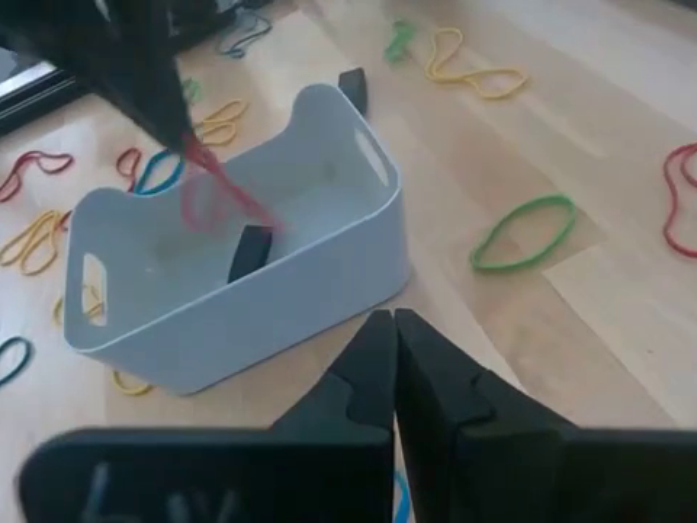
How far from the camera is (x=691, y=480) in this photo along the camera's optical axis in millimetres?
35

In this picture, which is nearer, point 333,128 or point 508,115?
point 333,128

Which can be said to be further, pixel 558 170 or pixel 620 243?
pixel 558 170

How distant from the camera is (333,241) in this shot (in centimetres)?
23.1

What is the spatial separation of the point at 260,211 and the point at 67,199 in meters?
0.24

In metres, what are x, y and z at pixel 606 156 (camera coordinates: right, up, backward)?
(0.172, 0.070, -0.315)

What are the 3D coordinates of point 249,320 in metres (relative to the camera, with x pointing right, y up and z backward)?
(-0.054, -0.032, -0.253)

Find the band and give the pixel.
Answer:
[214, 196]

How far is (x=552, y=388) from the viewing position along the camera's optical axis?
0.781 feet

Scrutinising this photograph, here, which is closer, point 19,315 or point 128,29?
point 128,29

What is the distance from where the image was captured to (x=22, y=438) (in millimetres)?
307

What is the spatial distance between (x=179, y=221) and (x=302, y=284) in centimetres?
15.2

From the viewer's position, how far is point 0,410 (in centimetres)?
32.6

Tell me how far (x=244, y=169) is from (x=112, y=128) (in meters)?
0.28

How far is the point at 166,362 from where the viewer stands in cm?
25.3

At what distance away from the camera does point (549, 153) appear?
331mm

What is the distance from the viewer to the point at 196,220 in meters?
0.35

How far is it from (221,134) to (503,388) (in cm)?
44.4
